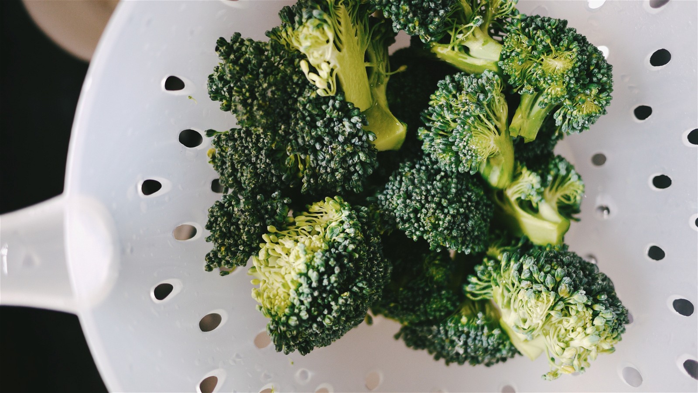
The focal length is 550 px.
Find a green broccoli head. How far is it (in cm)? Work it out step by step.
Position in the image: (553, 305)
Endpoints: (479, 265), (617, 342)
Span in the image = sqrt((617 - 479)**2 + (342 - 265)**2) = 158 px
Actual span ~ 4.8 cm
Distance from the camera = focal length * actual span / span in the image = 550 * 4.8 / 158 = 16.7 cm
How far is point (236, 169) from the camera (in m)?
0.161
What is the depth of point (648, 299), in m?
0.192
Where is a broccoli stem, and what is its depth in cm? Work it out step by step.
Position in the image: (380, 104)
Endpoints: (373, 41), (388, 149)
Span in the image = sqrt((388 - 373)**2 + (149 - 41)**2) = 109 px
Actual span ~ 3.3 cm
Distance from the camera = focal length * actual span / span in the image = 550 * 3.3 / 109 = 16.7 cm
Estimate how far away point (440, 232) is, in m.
0.164
